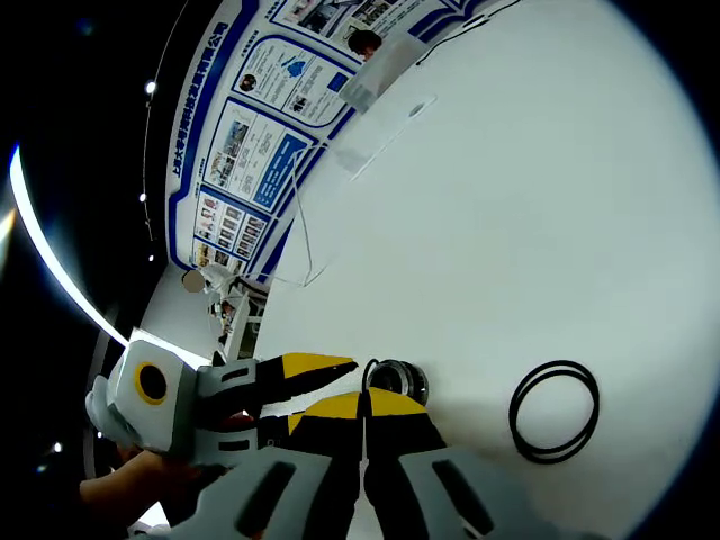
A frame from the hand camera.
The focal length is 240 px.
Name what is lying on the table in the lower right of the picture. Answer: Thin black rings
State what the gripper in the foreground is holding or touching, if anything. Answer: The yellow-tipped gripper is at a small round metallic part with a thin black loop at its fingertips.
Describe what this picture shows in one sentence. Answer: A wide-angle view shows grippers with yellow and black fingertips working over a white table, with blue and white information boards on the wall behind.
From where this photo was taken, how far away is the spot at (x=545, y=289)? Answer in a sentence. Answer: The spot at (x=545, y=289) has a depth from the camera of 0.097 m.
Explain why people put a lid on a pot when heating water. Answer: A lid traps heat and steam, so the water boils sooner.
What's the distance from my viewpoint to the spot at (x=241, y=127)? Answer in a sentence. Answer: The distance from the camera to the spot at (x=241, y=127) comes out to 1.736 m.
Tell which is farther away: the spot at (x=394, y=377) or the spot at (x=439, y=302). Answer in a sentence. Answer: Of the two, the spot at (x=394, y=377) and the spot at (x=439, y=302), the farther is the spot at (x=439, y=302).
